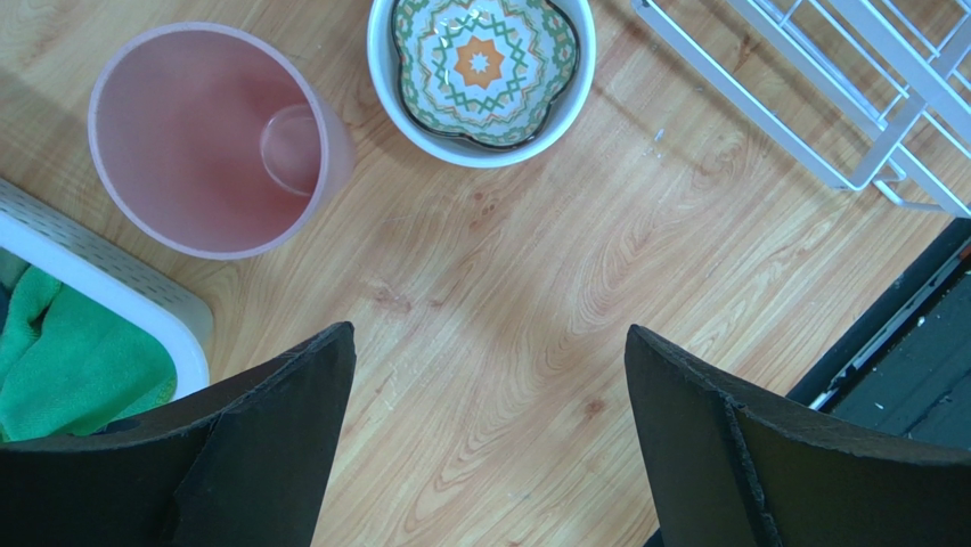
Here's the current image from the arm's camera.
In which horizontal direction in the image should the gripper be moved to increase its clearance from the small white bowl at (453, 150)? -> Right
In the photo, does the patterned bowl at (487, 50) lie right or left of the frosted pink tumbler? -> Right
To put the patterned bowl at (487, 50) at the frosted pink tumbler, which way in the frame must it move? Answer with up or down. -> Down
